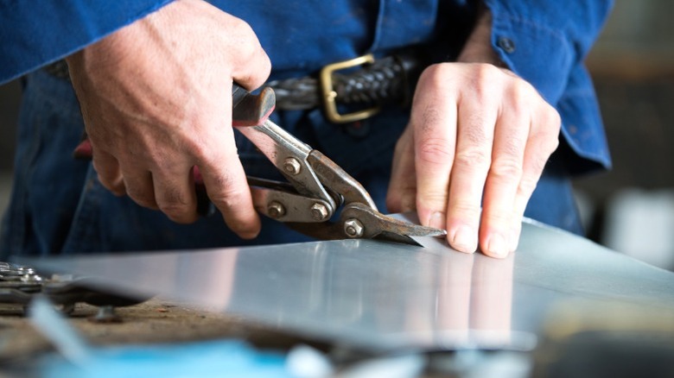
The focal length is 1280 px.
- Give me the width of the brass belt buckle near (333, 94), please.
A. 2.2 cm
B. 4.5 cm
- B.
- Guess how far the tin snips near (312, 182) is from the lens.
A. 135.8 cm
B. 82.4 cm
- B.
